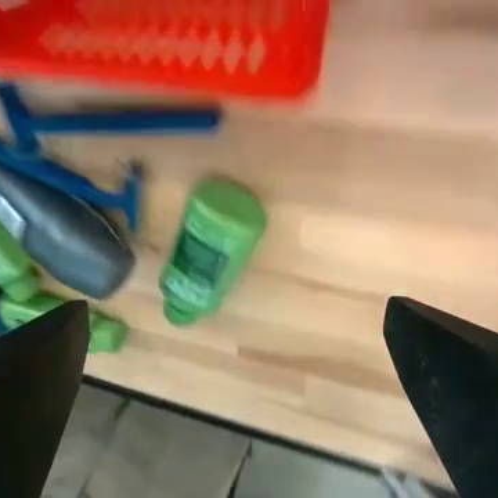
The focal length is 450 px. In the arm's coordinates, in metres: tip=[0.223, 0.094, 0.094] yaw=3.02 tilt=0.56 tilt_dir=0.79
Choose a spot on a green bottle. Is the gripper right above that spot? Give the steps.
Green bottle: at (224, 216)
Going straight down, the gripper lands at: (329, 117)
Offset right in the picture ≈ -0.035 m
Offset up in the picture ≈ -0.045 m
Picture right, in the arm's axes = (cos(yaw), sin(yaw)) = (cos(3.02), sin(3.02)) = (-0.993, 0.121)
Picture up, in the arm's axes = (-sin(yaw), cos(yaw)) = (-0.121, -0.993)
Move = offset right × picture right + offset up × picture up = -0.035 × (-0.993, 0.121) + (-0.045) × (-0.121, -0.993) = (0.040, 0.040) m
Target = tip + move = (0.223, 0.094) + (0.040, 0.040) = (0.263, 0.134) m
Distance to move = √(0.040² + 0.040²) = 0.057 m
Lined up (within 0.02 m)? 0.057 ≥ 0.02, so no
